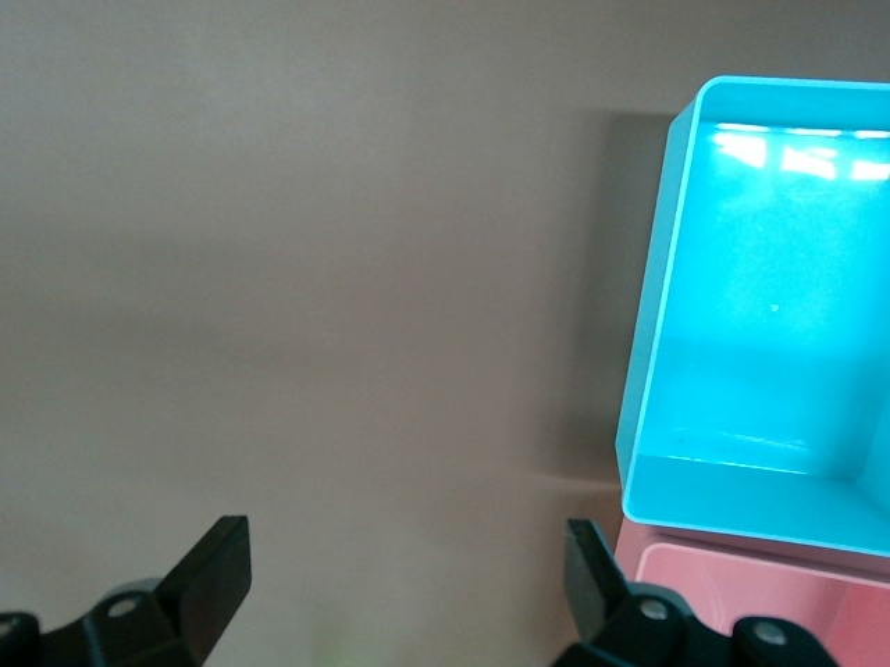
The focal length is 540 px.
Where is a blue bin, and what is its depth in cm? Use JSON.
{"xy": [755, 423], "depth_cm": 48.5}
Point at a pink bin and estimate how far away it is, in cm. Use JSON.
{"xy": [829, 591], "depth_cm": 51.4}
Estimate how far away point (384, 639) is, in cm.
59.9
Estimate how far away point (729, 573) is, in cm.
52.2
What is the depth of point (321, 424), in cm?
53.7
